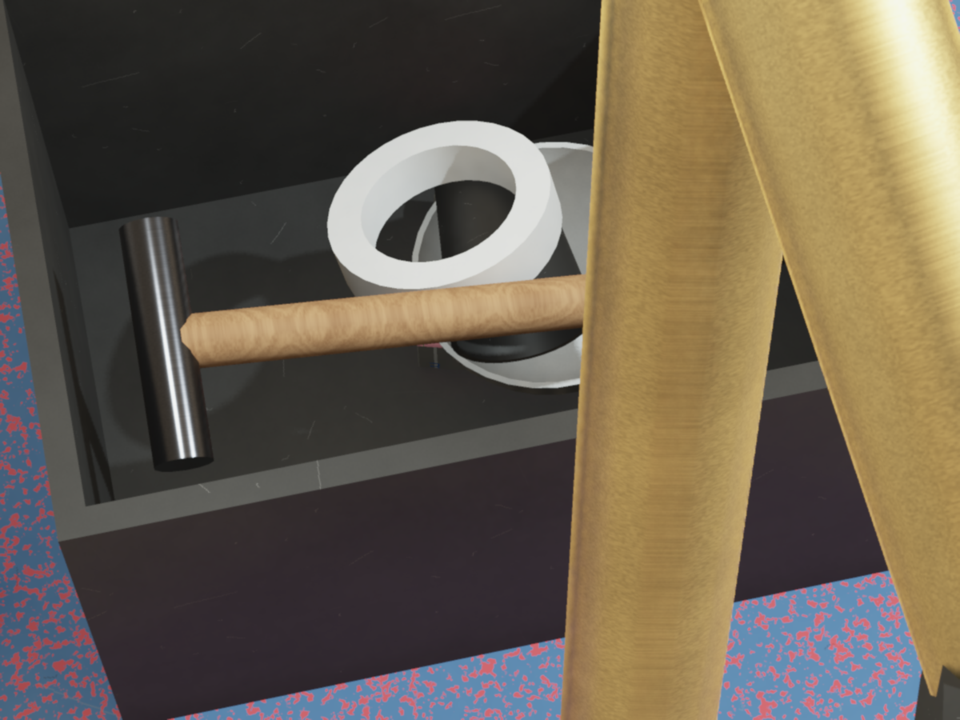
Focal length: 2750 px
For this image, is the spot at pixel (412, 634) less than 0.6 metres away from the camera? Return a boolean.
False
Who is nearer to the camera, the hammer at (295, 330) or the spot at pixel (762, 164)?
spot at pixel (762, 164)
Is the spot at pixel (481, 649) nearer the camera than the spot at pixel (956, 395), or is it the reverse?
spot at pixel (956, 395)
